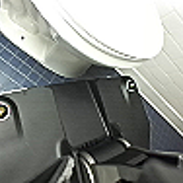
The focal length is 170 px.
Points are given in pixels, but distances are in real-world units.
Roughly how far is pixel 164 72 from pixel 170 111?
14.69 inches

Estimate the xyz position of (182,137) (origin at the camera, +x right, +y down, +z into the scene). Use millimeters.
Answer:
(704, 356, 1335)

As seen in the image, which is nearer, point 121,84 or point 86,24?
point 86,24

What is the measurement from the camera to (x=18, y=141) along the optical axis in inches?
19.66

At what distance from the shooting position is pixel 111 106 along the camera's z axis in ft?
2.33

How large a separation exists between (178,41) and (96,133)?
56.9 centimetres

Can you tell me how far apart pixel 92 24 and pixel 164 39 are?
0.49 meters

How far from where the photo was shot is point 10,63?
0.81 meters

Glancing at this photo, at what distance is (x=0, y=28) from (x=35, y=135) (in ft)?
1.87

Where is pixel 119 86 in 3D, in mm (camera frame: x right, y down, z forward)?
(124, -21, 765)

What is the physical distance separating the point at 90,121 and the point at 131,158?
0.819 ft

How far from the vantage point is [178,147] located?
128.8cm

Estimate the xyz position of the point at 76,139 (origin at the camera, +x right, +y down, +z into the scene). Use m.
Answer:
(-0.052, 0.171, 0.620)

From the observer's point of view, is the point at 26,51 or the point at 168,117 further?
the point at 168,117

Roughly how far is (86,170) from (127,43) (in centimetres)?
40.6

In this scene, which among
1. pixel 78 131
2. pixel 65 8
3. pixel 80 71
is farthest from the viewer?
pixel 80 71

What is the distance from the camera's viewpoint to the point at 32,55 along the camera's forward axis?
0.86 m

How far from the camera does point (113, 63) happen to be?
0.57 meters

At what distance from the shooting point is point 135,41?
582 mm

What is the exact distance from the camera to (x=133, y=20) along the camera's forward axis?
60.4 cm

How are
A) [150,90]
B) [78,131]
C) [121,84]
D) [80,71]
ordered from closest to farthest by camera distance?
[78,131]
[121,84]
[80,71]
[150,90]

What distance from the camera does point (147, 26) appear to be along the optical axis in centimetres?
63.3
